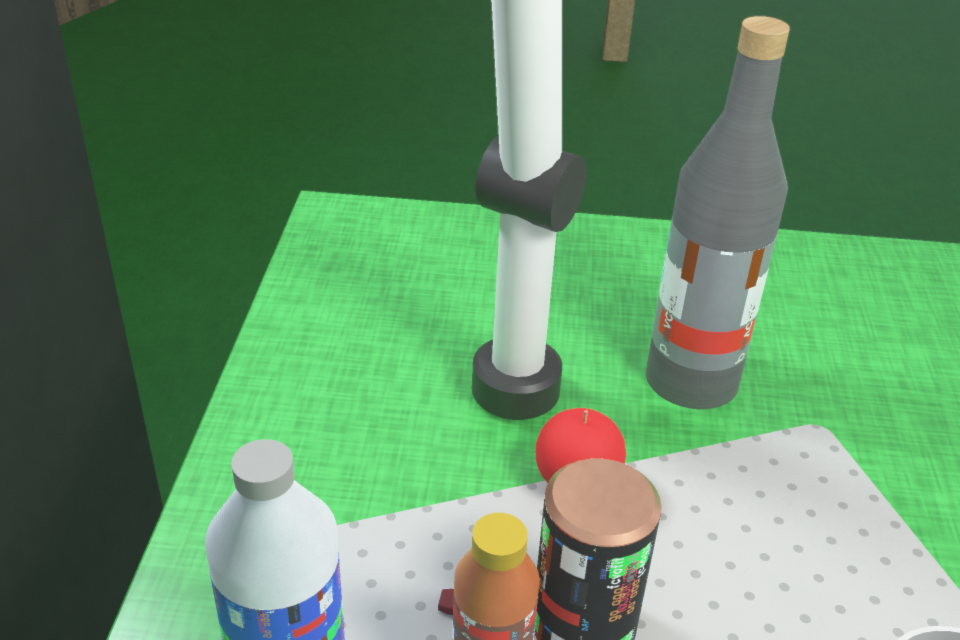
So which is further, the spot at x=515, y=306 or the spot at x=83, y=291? spot at x=83, y=291
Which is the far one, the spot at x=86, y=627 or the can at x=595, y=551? spot at x=86, y=627
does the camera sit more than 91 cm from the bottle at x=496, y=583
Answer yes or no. No
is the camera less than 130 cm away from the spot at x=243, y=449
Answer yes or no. Yes
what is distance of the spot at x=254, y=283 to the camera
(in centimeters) 231.3
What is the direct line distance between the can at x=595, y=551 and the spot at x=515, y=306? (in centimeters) 23.7
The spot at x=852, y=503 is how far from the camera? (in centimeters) 77.3
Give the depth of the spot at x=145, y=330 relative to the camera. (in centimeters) 217.5
